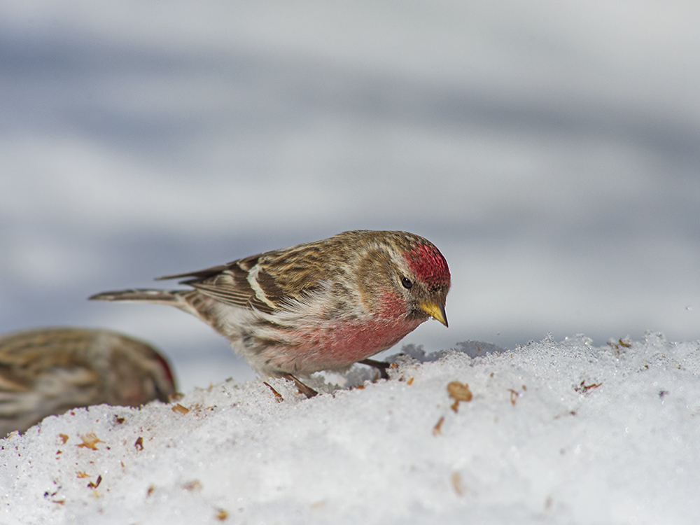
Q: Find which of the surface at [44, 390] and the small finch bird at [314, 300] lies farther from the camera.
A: The surface at [44, 390]
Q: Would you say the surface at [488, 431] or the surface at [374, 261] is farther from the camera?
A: The surface at [374, 261]
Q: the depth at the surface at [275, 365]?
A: 30.7 centimetres
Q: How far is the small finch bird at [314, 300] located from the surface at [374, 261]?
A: 2.4 centimetres
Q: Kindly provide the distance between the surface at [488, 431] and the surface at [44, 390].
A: 19.1 centimetres
